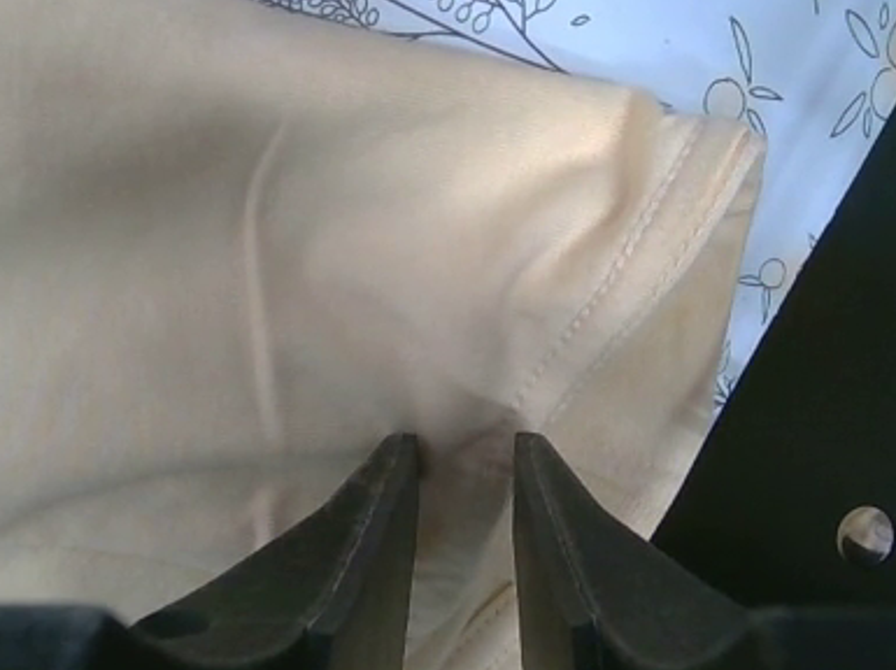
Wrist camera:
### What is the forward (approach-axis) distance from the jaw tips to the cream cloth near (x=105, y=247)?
6 mm

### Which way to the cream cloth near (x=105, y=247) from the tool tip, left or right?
left

